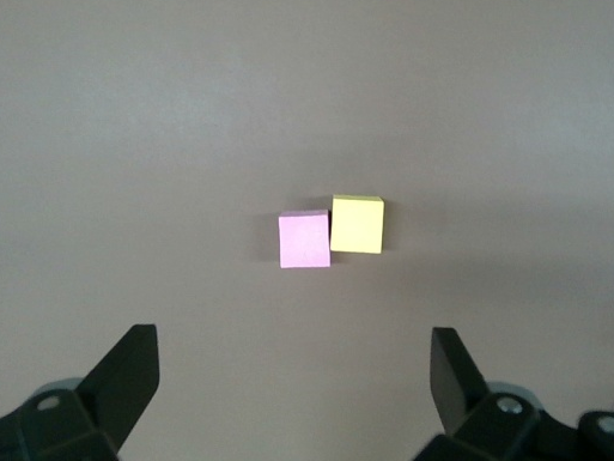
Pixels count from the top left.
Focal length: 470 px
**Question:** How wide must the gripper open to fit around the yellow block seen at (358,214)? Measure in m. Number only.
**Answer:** 0.060

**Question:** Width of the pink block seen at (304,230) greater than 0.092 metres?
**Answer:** no

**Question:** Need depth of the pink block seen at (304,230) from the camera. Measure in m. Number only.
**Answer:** 0.555

